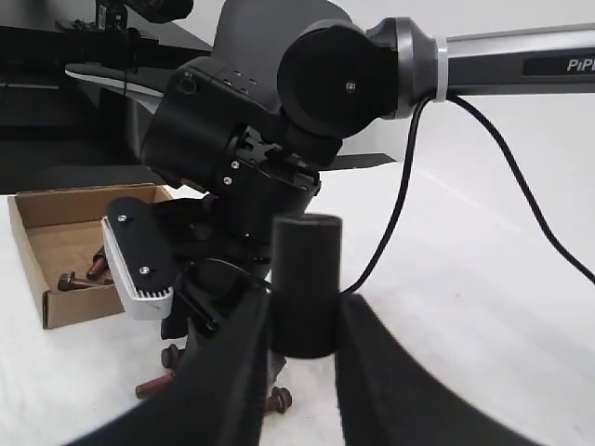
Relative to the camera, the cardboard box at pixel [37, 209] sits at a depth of 471 millimeters.
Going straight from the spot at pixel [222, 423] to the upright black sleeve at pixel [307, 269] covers 52 millimeters.
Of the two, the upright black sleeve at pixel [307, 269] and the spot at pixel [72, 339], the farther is the spot at pixel [72, 339].
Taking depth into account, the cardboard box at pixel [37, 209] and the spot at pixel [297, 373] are 307 millimeters apart.
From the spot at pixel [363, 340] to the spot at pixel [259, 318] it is 23 millimeters.
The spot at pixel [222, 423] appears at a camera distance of 63 millimeters.
